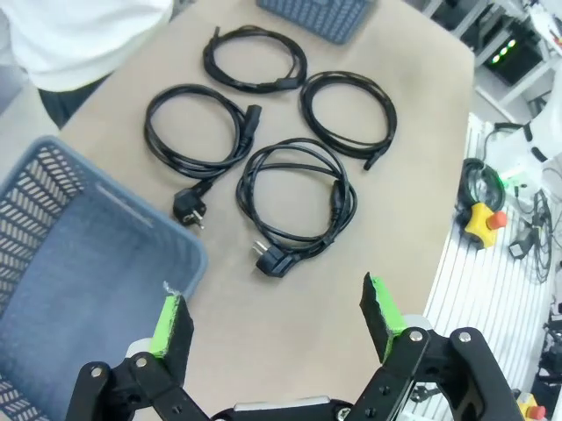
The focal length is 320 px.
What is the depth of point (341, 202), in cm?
42.9
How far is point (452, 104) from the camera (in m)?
0.58
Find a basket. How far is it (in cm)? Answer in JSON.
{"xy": [89, 256], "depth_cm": 34.2}
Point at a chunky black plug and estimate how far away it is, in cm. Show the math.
Location: (188, 210)
Edge pixels: (174, 199), (205, 205)
Size in the image = √((205 - 174)² + (205 - 199)²) = 32 px
Physical size ≈ 3.8 cm
Depth = focal length × physical size / size in the image = 320 × 3.8 / 32 = 38.0 cm
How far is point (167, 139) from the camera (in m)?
0.41
